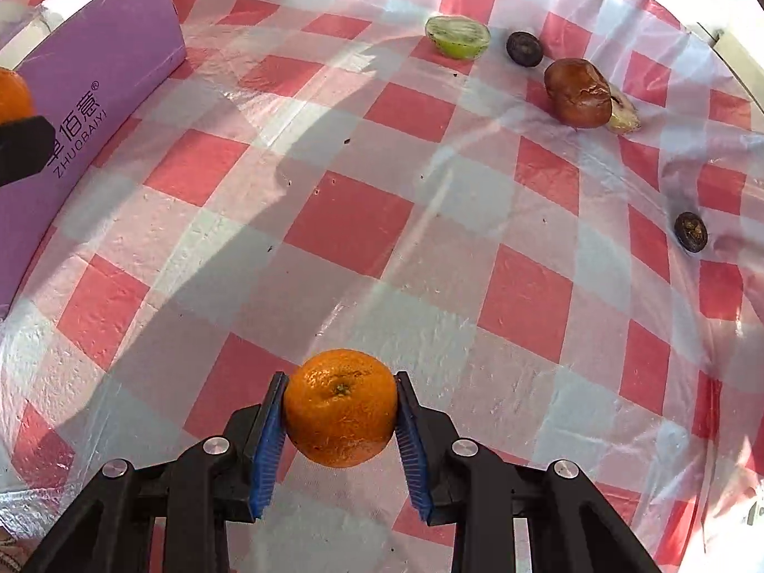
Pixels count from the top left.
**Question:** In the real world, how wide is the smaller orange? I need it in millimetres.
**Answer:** Best guess: 34 millimetres.

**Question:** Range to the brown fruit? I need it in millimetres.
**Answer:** 188 millimetres, roughly.

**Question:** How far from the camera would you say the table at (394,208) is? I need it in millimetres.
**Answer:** It's roughly 191 millimetres from the lens.

